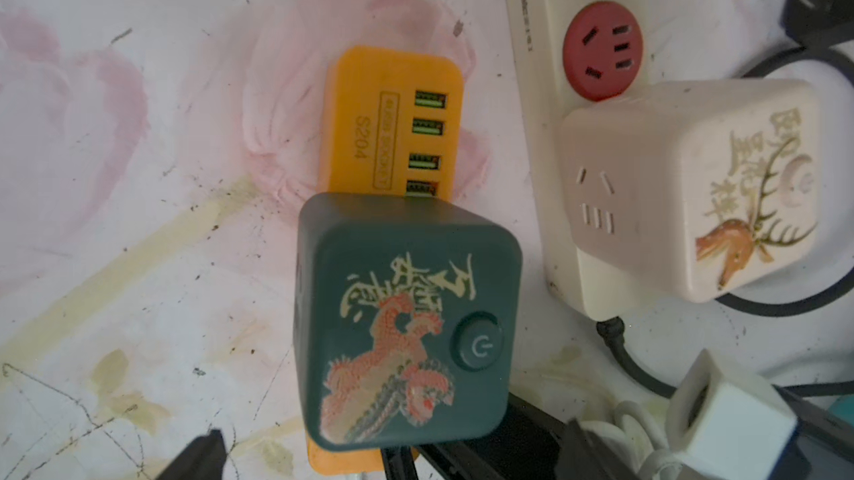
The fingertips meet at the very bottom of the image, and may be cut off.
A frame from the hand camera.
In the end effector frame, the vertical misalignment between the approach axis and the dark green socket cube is 1.0 inches up.
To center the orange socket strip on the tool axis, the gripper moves 0.0 inches to the left and 1.8 inches up.
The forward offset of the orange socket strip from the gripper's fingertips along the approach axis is 4.0 inches.
